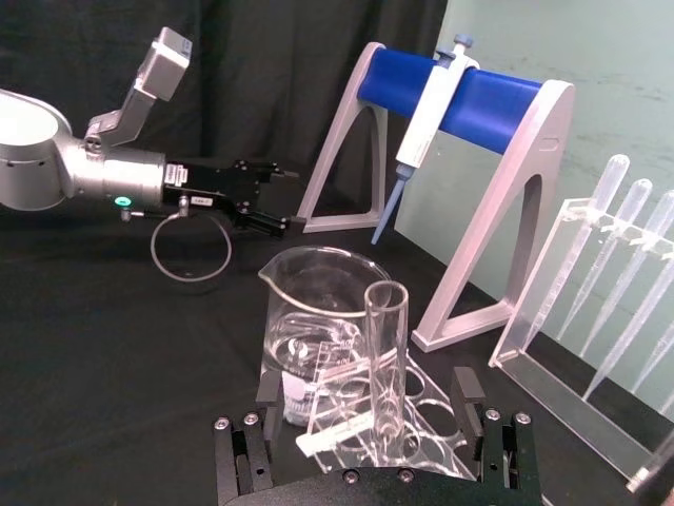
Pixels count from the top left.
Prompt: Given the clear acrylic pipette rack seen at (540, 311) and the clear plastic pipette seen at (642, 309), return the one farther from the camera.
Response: The clear acrylic pipette rack

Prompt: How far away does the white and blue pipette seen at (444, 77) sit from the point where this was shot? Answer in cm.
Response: 41.3 centimetres

